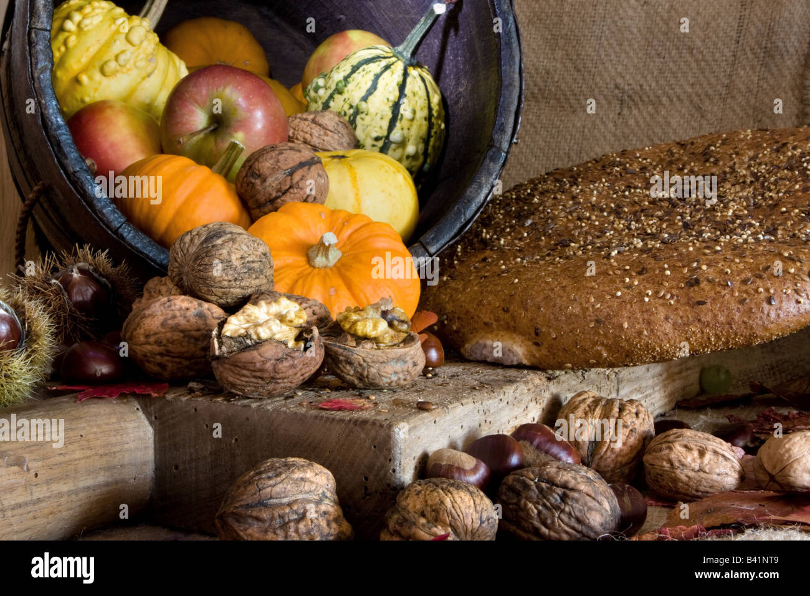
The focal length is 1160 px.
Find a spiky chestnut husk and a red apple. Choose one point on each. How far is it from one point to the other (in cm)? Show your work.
Spiky chestnut husk: pixel (62, 304), depth ≈ 53.2 cm
Red apple: pixel (222, 116), depth ≈ 58.0 cm
Offset in the image plane ≈ 11.5 cm
Depth offset = 58.0 - 53.2 = 4.8 cm
Straight-line distance = √(offset in the image plane² + depth offset²) = √(11.5² + 4.8²) = 12.5 cm
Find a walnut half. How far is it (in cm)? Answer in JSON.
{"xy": [266, 347], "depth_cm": 44.4}
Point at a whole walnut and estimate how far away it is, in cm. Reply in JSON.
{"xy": [283, 504], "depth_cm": 40.8}
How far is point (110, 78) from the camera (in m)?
0.600
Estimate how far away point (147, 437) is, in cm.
47.7
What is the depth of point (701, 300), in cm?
52.3
